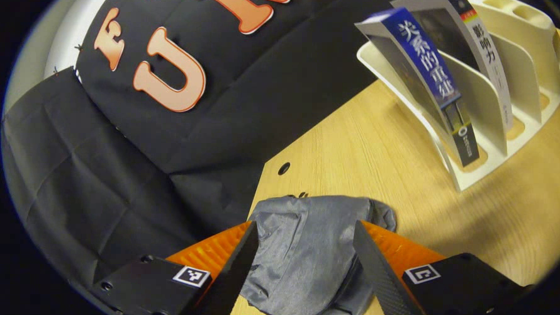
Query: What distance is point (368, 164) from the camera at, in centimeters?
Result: 38.9 cm
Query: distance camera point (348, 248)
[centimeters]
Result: 23.3 cm
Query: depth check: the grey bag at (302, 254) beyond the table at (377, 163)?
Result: no
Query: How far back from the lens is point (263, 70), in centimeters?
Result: 57.7 cm
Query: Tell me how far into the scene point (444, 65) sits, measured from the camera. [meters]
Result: 0.118 m
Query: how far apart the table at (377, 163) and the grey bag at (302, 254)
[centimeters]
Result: 24.4 cm
